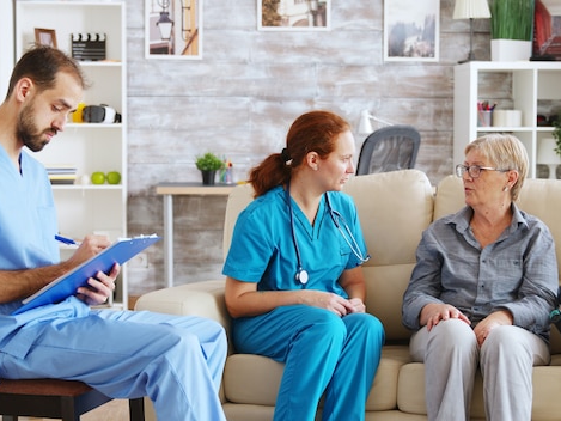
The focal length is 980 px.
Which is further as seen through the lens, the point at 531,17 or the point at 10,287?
the point at 531,17

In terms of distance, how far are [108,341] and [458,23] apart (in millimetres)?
4299

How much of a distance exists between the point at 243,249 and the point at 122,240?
725 millimetres

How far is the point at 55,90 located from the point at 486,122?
3909 mm

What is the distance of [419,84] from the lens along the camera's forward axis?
610 cm

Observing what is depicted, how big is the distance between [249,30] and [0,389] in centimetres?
405

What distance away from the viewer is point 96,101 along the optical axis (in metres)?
6.04

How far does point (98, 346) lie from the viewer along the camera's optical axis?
232 cm

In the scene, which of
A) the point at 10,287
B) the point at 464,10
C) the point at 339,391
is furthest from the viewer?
the point at 464,10

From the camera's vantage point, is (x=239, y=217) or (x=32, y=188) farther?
(x=239, y=217)

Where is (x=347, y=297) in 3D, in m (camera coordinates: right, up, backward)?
(0.21, -0.28, -3.12)

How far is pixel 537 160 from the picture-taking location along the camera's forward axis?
5881 mm

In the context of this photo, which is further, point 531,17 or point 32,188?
point 531,17

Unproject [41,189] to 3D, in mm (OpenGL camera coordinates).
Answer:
(-632, 55, -2599)

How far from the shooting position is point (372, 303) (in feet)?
10.7

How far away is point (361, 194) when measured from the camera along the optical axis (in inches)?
131

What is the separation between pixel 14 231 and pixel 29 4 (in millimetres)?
3791

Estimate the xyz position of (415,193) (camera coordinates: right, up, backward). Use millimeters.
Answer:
(456, 59, -3304)

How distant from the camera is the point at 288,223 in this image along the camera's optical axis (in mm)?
3016

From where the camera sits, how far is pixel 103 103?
605cm

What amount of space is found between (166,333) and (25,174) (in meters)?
0.58

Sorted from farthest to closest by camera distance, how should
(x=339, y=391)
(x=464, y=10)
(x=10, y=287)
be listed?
1. (x=464, y=10)
2. (x=339, y=391)
3. (x=10, y=287)

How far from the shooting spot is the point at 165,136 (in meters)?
6.07
